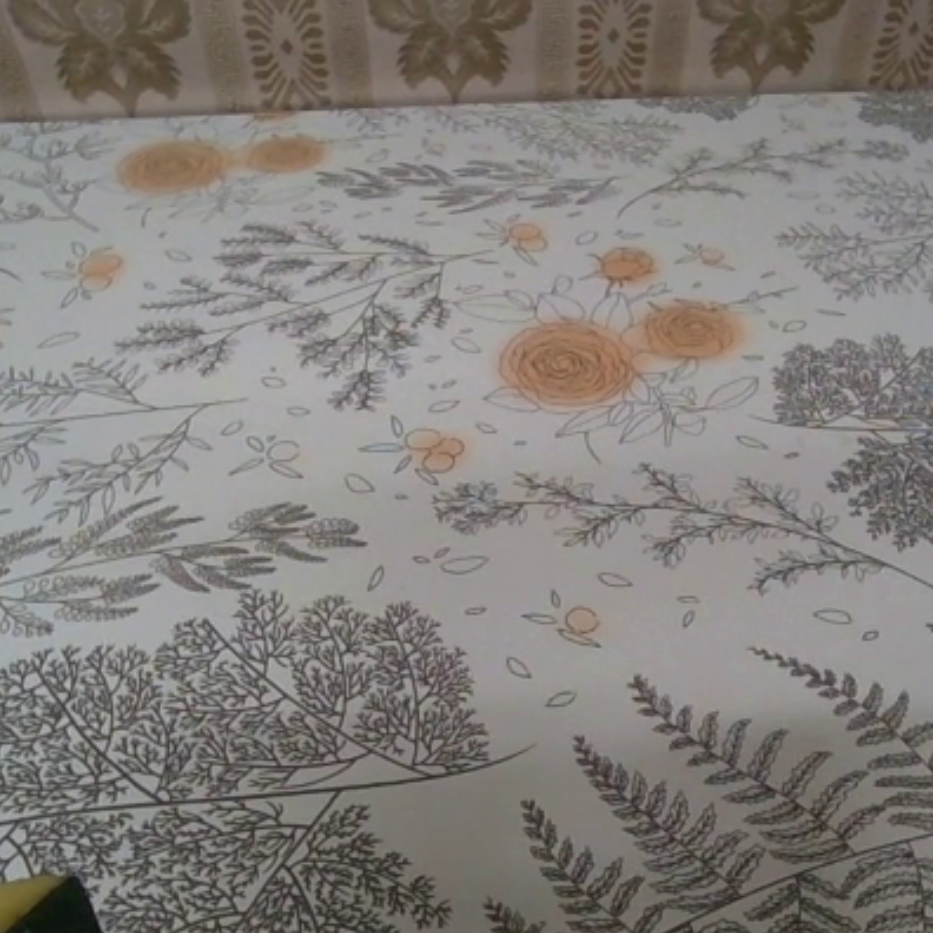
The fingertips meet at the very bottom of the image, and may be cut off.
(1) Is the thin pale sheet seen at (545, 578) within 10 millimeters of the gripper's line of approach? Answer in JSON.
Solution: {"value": false}
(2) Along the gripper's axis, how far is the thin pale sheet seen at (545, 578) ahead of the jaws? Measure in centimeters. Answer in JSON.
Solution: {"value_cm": 12.8}
